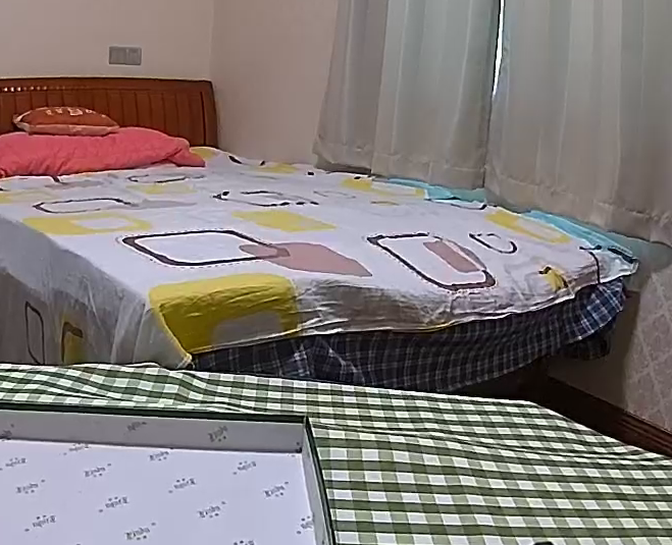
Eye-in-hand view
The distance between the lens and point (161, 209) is 1.334 m.
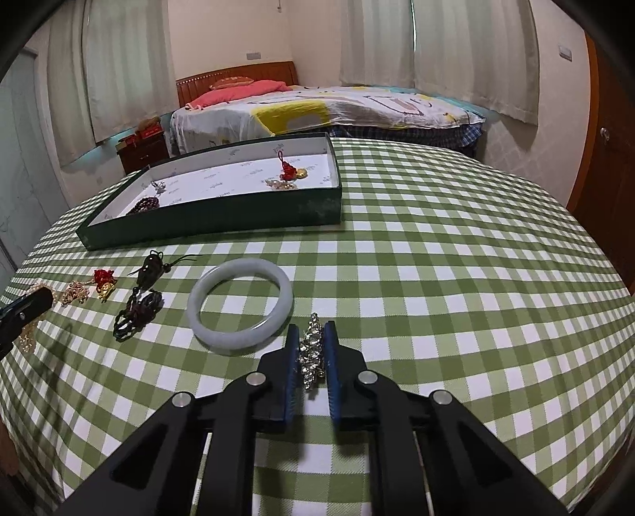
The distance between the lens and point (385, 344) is 0.123 m.
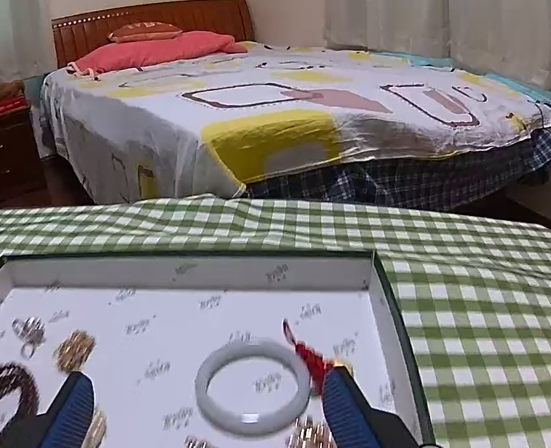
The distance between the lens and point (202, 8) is 2.449 m.
